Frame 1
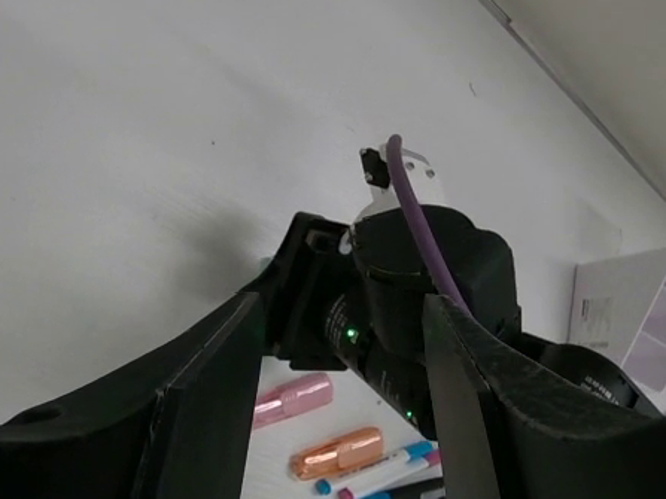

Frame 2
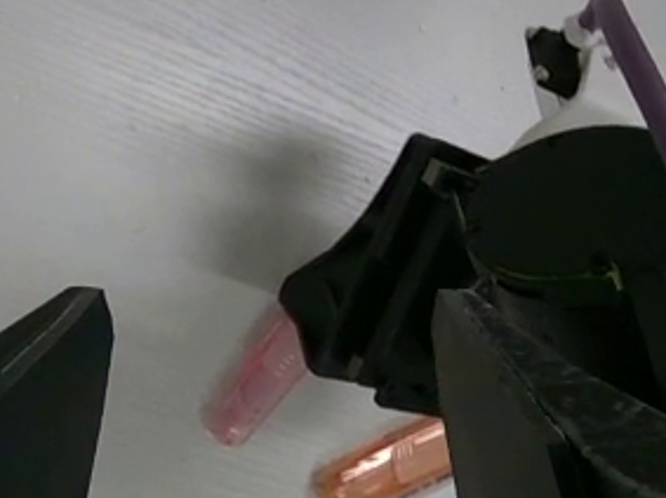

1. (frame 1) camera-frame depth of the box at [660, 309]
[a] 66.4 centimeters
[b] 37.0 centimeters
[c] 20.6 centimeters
a
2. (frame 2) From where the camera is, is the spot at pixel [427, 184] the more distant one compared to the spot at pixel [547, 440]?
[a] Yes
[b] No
a
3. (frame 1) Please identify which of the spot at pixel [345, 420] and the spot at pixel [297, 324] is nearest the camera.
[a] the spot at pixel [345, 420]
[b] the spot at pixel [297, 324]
b
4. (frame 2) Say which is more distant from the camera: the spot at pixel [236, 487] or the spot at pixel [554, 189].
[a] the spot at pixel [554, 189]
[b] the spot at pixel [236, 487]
b
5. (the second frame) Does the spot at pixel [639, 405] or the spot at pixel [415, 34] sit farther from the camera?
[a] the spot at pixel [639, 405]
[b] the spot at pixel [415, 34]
b
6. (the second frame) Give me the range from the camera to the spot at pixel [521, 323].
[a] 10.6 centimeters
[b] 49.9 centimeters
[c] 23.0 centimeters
c
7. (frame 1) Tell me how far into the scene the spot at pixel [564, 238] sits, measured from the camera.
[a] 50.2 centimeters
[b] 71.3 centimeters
b
